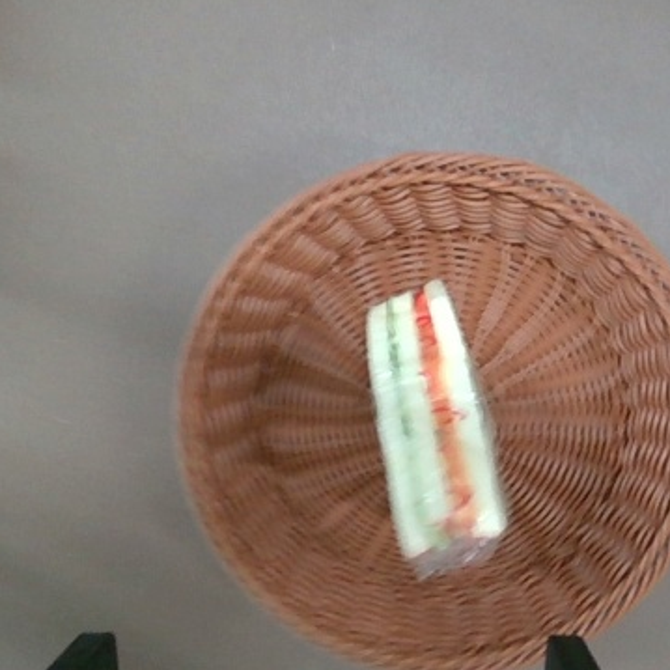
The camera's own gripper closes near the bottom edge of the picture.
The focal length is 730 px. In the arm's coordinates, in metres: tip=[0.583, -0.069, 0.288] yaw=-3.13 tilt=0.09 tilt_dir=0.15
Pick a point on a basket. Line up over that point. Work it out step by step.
Basket: pixel (633, 348)
Where the gripper would land: (400, 451)
Gap right in the image ≈ 0.125 m
Gap up in the image ≈ 0.044 m
Image right, in the arm's axes = (cos(yaw), sin(yaw)) = (cos(-3.13), sin(-3.13)) = (-1.000, -0.012)
Image up, in the arm's axes = (-sin(yaw), cos(yaw)) = (0.012, -1.000)
Move = gap right × image right + gap up × image up = 0.125 × (-1.000, -0.012) + 0.044 × (0.012, -1.000) = (-0.124, -0.045) m
Target = tip + move = (0.583, -0.069) + (-0.124, -0.045) = (0.459, -0.114) m
Length of the move = √((-0.124)² + (-0.045)²) = 0.132 m
Lined up before the move (within 0.02 m)? 0.132 ≥ 0.02, so no
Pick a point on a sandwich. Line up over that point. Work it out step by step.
Sandwich: pixel (433, 432)
Where the gripper would land: (400, 451)
Gap right in the image ≈ 0.016 m
Gap up in the image ≈ 0.009 m
Image right, in the arm's axes = (cos(yaw), sin(yaw)) = (cos(-3.13), sin(-3.13)) = (-1.000, -0.012)
Image up, in the arm's axes = (-sin(yaw), cos(yaw)) = (0.012, -1.000)
Move = gap right × image right + gap up × image up = 0.016 × (-1.000, -0.012) + 0.009 × (0.012, -1.000) = (-0.016, -0.009) m
Target = tip + move = (0.583, -0.069) + (-0.016, -0.009) = (0.567, -0.078) m
Length of the move = √((-0.016)² + (-0.009)²) = 0.018 m
Lined up before the move (within 0.02 m)? 0.018 < 0.02, so yes
